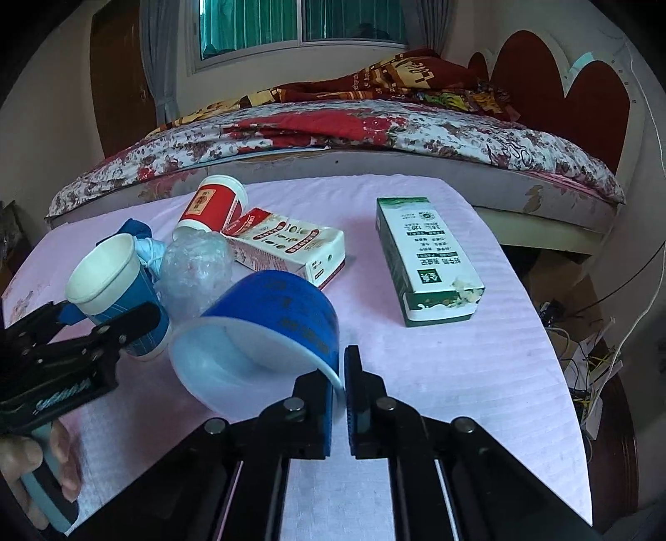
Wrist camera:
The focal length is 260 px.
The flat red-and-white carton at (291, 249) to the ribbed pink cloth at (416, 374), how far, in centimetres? about 12.7 centimetres
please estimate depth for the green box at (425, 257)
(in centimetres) about 17.3 centimetres
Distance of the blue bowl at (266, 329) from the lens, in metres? about 0.090 metres
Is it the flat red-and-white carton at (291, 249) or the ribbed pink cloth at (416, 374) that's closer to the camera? the ribbed pink cloth
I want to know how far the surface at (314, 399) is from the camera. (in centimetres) about 8.5 centimetres
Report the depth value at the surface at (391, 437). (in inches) about 2.6 inches
